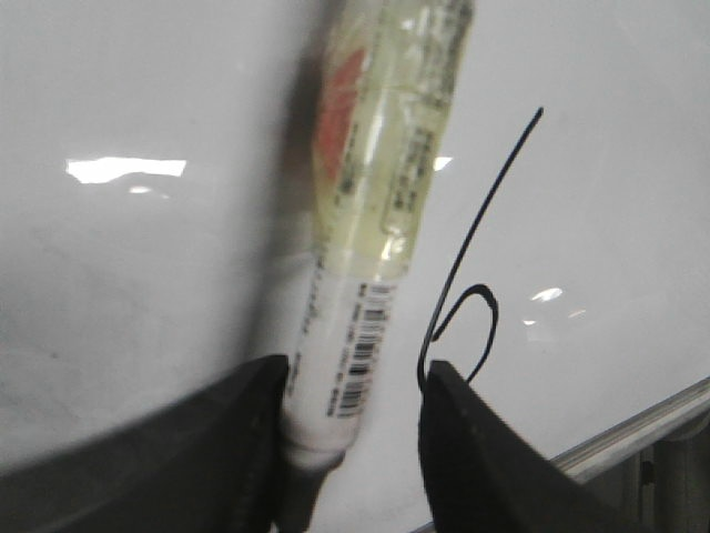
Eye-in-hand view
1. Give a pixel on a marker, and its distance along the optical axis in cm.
(372, 212), 10.1cm
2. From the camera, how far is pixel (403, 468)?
Approx. 19.8cm
